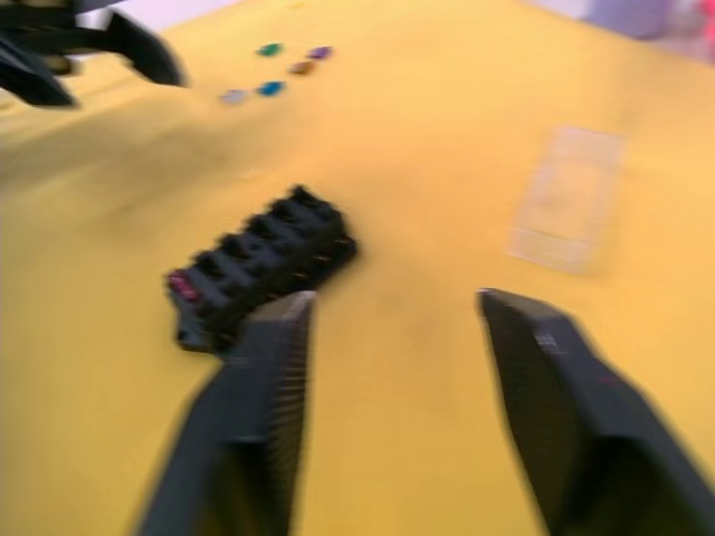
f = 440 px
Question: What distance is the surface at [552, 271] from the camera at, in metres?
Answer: 0.216 metres

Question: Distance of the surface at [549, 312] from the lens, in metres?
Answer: 0.077 metres

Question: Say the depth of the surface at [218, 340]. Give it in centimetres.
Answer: 20.1 centimetres

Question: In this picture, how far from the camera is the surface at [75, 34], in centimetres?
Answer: 28.6 centimetres

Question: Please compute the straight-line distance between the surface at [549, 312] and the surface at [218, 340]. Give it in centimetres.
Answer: 15.9 centimetres

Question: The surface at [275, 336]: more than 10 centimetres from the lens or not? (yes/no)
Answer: no

